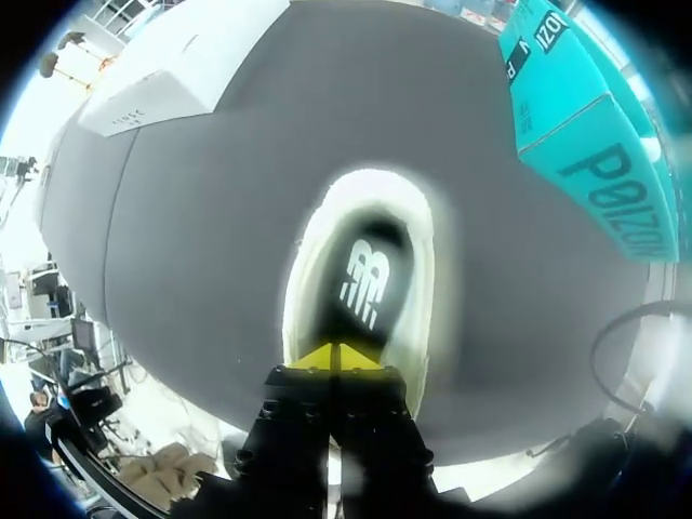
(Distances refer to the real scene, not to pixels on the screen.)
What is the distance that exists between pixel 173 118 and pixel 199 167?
0.125 meters

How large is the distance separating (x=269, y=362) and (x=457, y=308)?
0.628ft

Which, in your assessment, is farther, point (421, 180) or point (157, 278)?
point (157, 278)

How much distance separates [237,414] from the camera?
0.710 feet

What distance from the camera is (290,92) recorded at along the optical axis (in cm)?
20.1

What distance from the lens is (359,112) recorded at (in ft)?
0.640

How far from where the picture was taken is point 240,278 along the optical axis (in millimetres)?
209

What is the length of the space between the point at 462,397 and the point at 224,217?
318 mm

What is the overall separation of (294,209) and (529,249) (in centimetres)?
24.7

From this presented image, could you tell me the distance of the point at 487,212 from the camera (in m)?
0.185

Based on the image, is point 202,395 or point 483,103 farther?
point 202,395

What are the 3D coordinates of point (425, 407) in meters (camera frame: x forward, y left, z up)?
(0.195, -0.092, -0.154)

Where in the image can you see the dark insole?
(366,282)

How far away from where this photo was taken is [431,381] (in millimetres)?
194

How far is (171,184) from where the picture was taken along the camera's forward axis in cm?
21.8

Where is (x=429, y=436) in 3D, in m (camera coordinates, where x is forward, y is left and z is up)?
(0.194, -0.107, -0.205)

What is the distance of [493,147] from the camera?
0.596 ft
